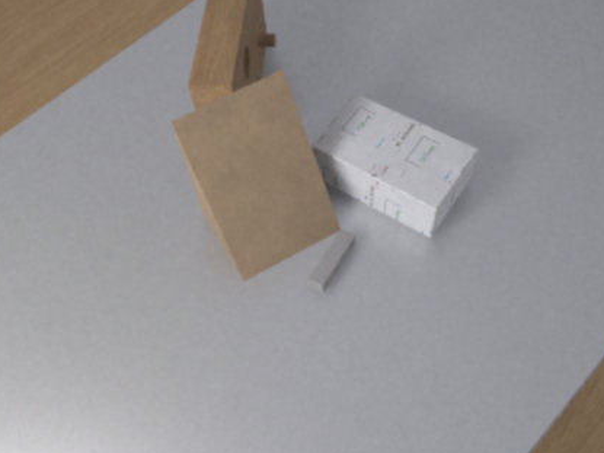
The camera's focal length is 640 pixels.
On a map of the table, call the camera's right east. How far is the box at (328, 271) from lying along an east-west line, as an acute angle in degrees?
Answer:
About 59 degrees.
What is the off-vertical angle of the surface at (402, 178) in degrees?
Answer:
About 90 degrees.
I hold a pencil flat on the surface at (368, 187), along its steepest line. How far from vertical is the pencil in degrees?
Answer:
About 0 degrees.
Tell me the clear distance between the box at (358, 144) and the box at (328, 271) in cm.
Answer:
About 4 cm.
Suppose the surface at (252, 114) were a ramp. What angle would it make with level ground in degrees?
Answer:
About 57 degrees.
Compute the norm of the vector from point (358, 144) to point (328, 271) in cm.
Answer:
About 12 cm.
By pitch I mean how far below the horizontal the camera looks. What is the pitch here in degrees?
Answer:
About 59 degrees.
